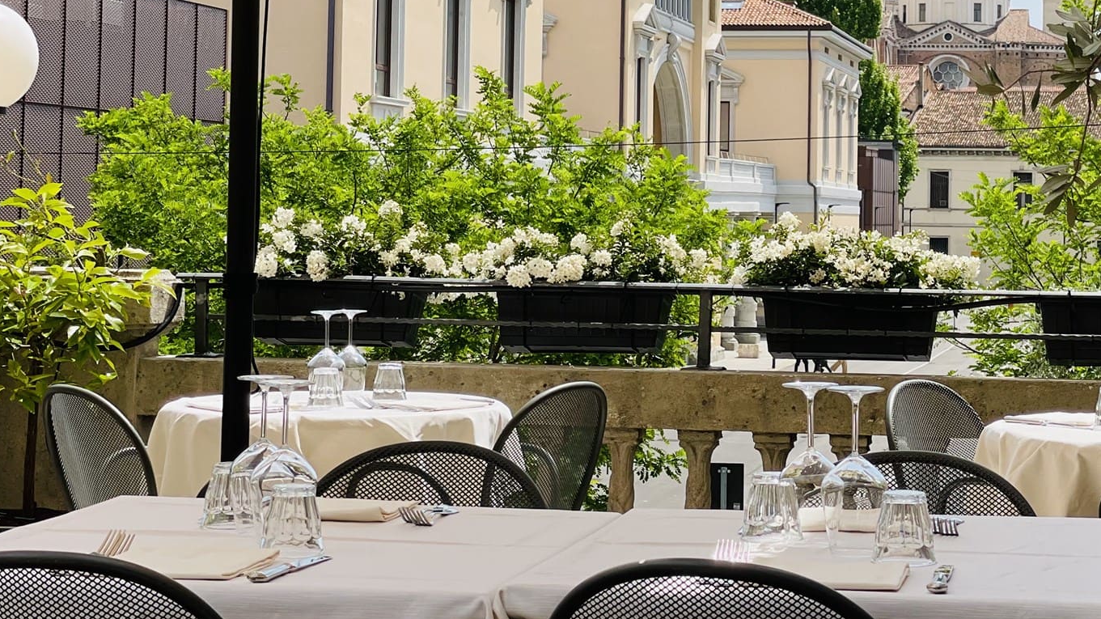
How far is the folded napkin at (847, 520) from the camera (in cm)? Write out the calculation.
Edge pixels: (799, 518), (878, 519)
True size ~ 16.5 cm
Size in the image = sqrt((878 - 799)**2 + (519 - 518)**2) = 79 px
Focal length ~ 1690 px
Depth = focal length * true size / size in the image = 1690 * 16.5 / 79 = 353.0 cm
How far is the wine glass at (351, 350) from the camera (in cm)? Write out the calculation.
Edge pixels: (350, 309), (354, 391)
True size ~ 29.7 cm
Size in the image = sqrt((354 - 350)**2 + (391 - 309)**2) = 82 px
Depth = focal length * true size / size in the image = 1690 * 29.7 / 82 = 612.1 cm
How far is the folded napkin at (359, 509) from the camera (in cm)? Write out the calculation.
Edge pixels: (316, 502), (403, 506)
True size ~ 19.6 cm
Size in the image = sqrt((403 - 316)**2 + (506 - 502)**2) = 87 px
Depth = focal length * true size / size in the image = 1690 * 19.6 / 87 = 380.7 cm
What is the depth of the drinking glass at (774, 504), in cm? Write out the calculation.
Edge pixels: (770, 471), (770, 547)
True size ~ 16.0 cm
Size in the image = 547 - 471 = 76 px
Depth = focal length * true size / size in the image = 1690 * 16.0 / 76 = 355.8 cm
